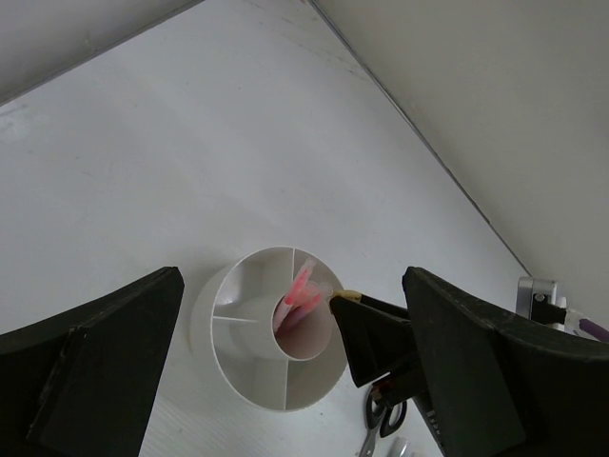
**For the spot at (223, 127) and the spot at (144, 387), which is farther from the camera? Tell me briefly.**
the spot at (223, 127)

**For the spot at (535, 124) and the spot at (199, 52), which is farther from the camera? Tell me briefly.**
the spot at (535, 124)

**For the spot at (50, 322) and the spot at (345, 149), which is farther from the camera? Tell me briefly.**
the spot at (345, 149)

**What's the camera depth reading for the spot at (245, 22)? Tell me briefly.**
Close to 52.1 centimetres.

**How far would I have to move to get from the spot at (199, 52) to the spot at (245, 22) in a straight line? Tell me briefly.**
About 9.9 centimetres.

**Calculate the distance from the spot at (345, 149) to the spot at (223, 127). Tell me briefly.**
Roughly 19.4 centimetres in a straight line.

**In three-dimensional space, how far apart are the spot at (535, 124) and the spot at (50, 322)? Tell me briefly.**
Approximately 68.0 centimetres.

